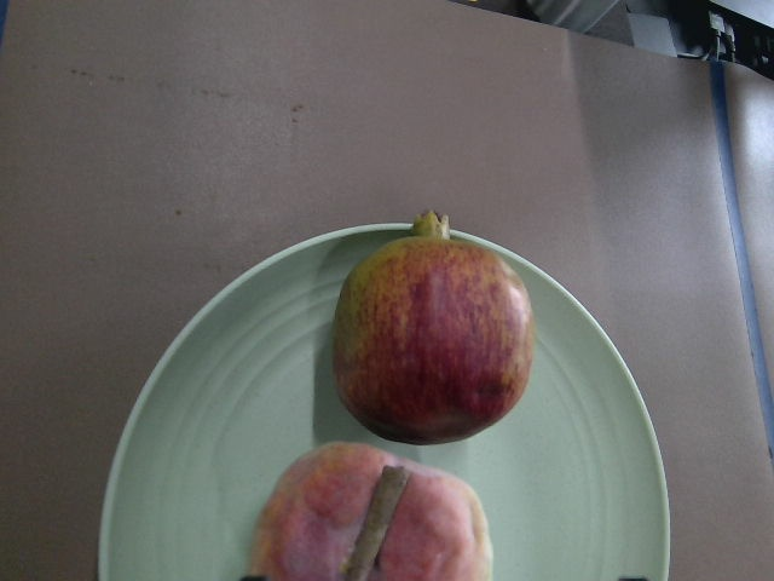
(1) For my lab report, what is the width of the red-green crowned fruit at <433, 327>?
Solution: I'd say 7.7 centimeters.
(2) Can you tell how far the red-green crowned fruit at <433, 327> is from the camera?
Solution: Somewhere near 17.9 centimeters.
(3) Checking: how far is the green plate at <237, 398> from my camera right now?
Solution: Roughly 21.4 centimeters.
